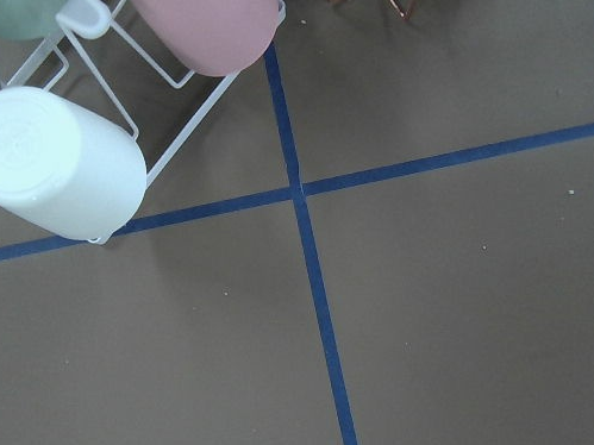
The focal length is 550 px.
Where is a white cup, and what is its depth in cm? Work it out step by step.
Position in the image: (51, 161)
Opposite edges: (25, 219), (81, 107)
Size in pixels = sqrt((81 - 25)^2 + (219 - 107)^2) = 125 px
Physical size ≈ 6.2 cm
Distance from the camera = focal length * physical size / size in pixels = 550 * 6.2 / 125 = 27.3 cm
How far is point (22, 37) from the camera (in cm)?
33.9
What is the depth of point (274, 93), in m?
0.420
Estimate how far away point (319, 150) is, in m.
0.415
